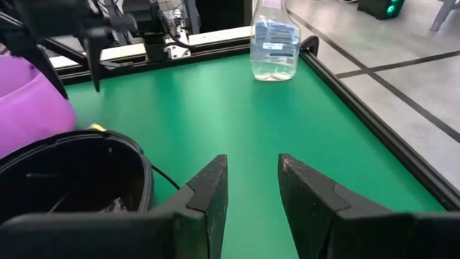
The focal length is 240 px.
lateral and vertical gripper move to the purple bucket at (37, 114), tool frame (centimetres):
30.2 to the left, 4.9 down
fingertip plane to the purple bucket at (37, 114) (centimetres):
24.0
